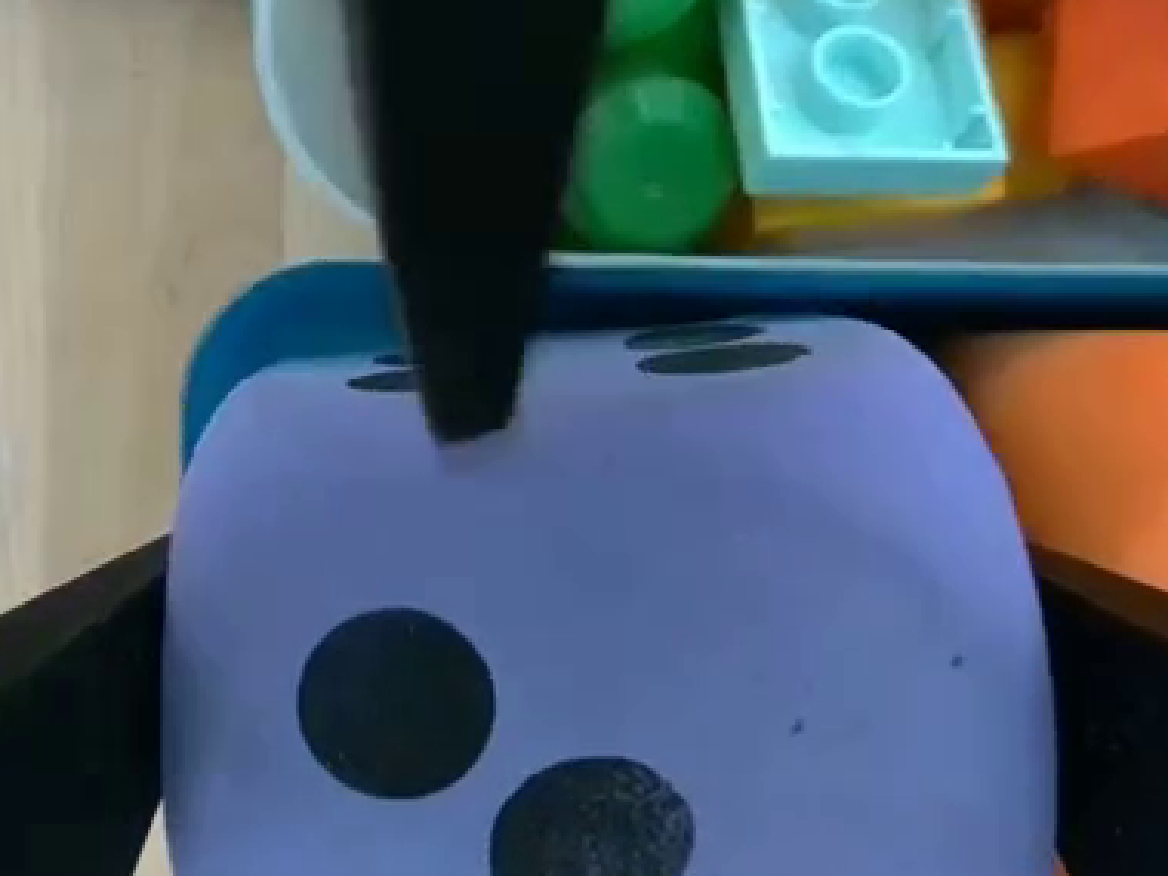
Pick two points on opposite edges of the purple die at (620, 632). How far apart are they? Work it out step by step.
Actual size ≈ 7.0 cm
Edge pixels: (167, 632), (1040, 632)
Size in the image = 1040 − 167 = 873 px
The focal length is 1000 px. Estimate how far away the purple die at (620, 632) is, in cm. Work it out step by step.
Distance = focal length × actual size ÷ size in the image = 1000 × 7.0 ÷ 873 = 8.0 cm
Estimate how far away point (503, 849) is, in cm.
7.6
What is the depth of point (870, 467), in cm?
7.8
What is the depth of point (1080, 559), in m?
0.102
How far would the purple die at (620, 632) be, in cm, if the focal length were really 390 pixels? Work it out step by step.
Distance = focal length × actual size ÷ size in the image = 390 × 7.0 ÷ 873 = 3.1 cm
